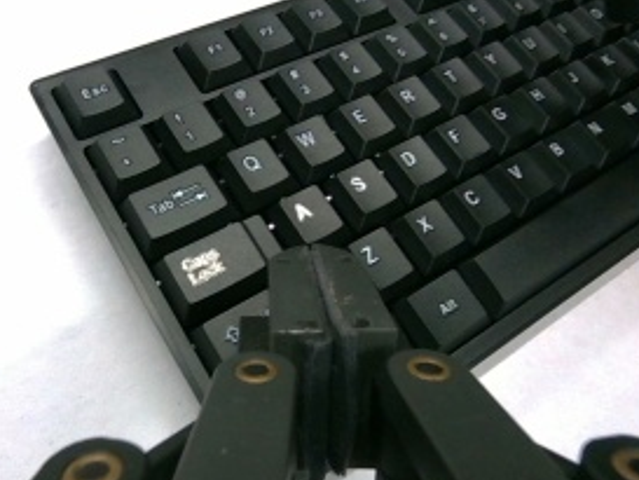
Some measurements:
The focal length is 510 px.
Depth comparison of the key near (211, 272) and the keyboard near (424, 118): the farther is the keyboard.
